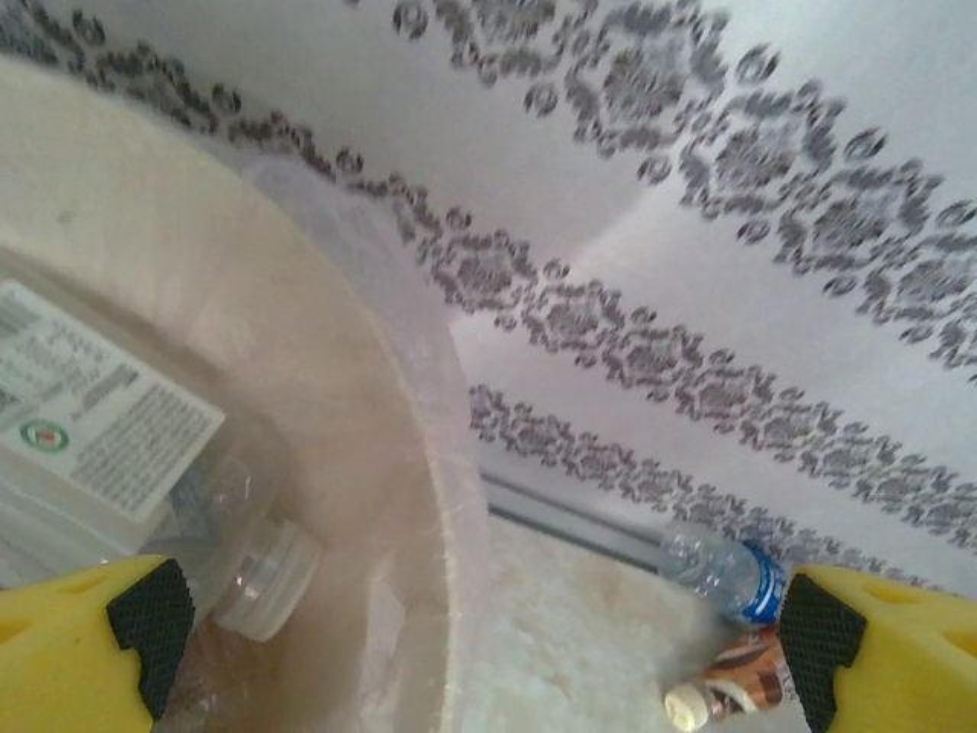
In the camera image, which side of the white label located at column 106, row 413, left or right, is the one farther from the gripper?
Answer:
left
If the left half of the photo were blacked out, could you still see the white label located at column 106, row 413?
Answer:
no
